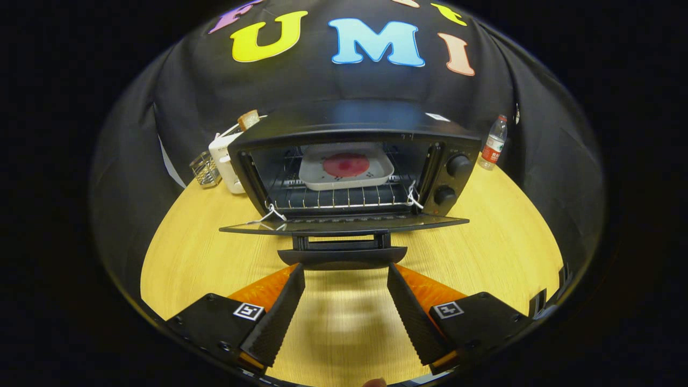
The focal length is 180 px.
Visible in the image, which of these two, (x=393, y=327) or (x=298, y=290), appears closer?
(x=298, y=290)

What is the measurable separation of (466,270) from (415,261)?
0.093m

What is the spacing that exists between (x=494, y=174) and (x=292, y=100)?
2.451 ft

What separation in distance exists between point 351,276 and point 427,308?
162mm

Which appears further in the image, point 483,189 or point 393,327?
point 483,189

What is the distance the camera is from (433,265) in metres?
0.228

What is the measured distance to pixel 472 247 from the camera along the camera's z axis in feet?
0.794

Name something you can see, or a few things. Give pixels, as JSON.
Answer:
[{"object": "toaster oven", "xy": [355, 166]}, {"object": "lowered door", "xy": [344, 224]}, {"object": "door handle", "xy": [342, 256]}]

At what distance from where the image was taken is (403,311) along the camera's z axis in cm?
9.2

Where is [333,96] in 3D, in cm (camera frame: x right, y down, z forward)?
(-5.5, -43.3, 53.4)

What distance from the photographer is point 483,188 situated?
356mm

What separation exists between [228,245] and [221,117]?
2.053 ft

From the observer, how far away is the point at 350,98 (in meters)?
0.543

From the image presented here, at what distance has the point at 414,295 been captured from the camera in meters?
0.089

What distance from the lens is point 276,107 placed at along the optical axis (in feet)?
1.749

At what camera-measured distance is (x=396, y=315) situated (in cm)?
17.5

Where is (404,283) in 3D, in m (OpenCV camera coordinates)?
(0.039, 0.066, 0.106)

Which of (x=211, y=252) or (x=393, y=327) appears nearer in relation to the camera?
(x=393, y=327)
